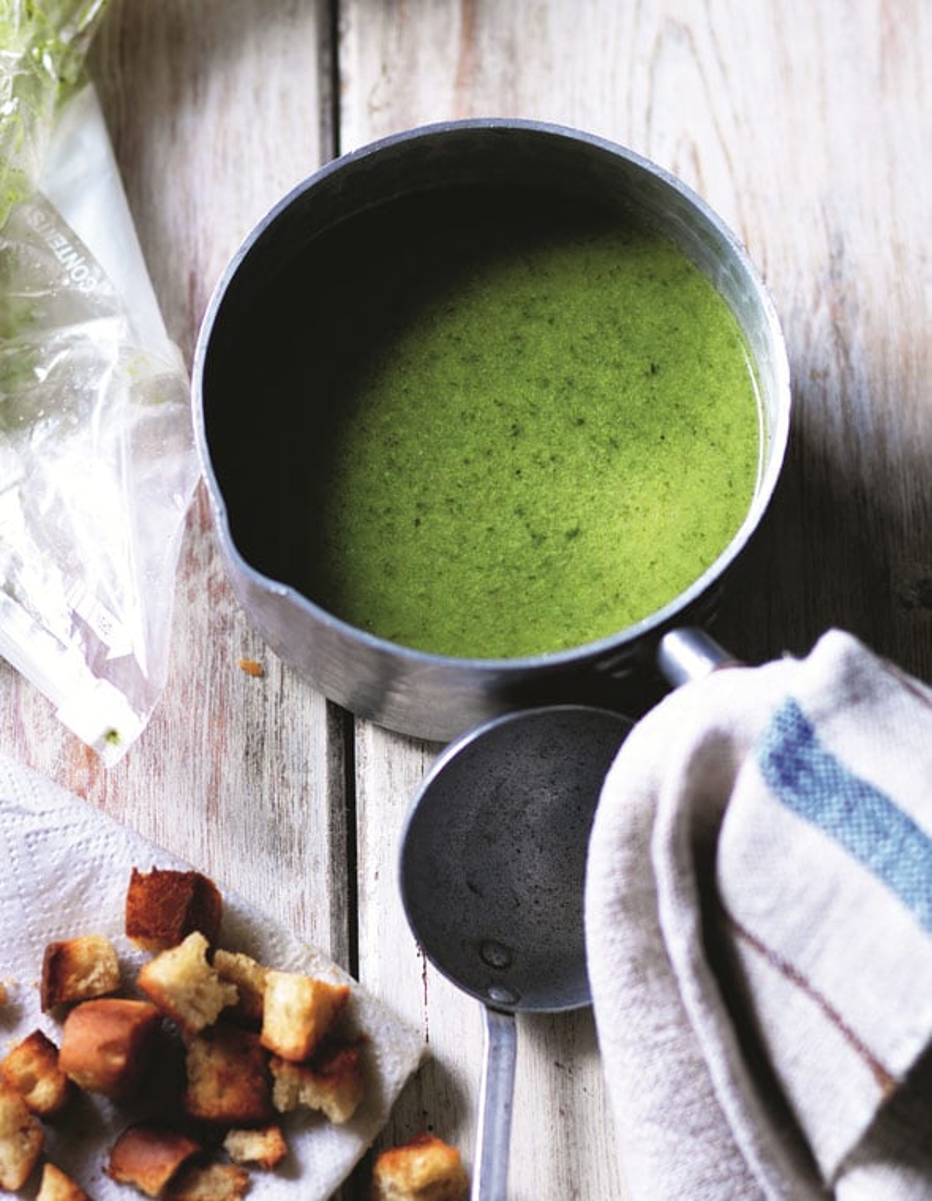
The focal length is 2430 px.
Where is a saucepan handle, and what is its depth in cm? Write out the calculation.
Position in the image: (691, 655)
Opposite edges: (657, 656), (733, 656)
Span in the image = 733 - 657 = 76 px
Physical span ≈ 2.0 cm
Distance = focal length · physical span / span in the image = 2430 · 2.0 / 76 = 63.9 cm
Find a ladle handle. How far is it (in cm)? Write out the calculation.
Position in the image: (495, 1106)
Opposite edges: (488, 1200), (501, 1010)
Span in the image = √((501 - 488)² + (1200 - 1010)²) = 190 px
Physical span ≈ 5.3 cm
Distance = focal length · physical span / span in the image = 2430 · 5.3 / 190 = 67.8 cm
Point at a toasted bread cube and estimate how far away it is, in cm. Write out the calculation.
Position in the image: (109, 1045)
Opposite edges: (76, 1083), (146, 1001)
Span in the image = √((146 - 76)² + (1083 - 1001)²) = 108 px
Physical span ≈ 3.0 cm
Distance = focal length · physical span / span in the image = 2430 · 3.0 / 108 = 67.5 cm
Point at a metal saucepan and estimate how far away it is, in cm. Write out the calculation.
Position in the image: (293, 400)
Opposite edges: (326, 694), (553, 130)
Span in the image = √((553 - 326)² + (694 - 130)²) = 608 px
Physical span ≈ 17.5 cm
Distance = focal length · physical span / span in the image = 2430 · 17.5 / 608 = 69.9 cm
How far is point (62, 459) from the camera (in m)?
0.742
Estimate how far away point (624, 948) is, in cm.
64.5
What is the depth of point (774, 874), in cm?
62.8
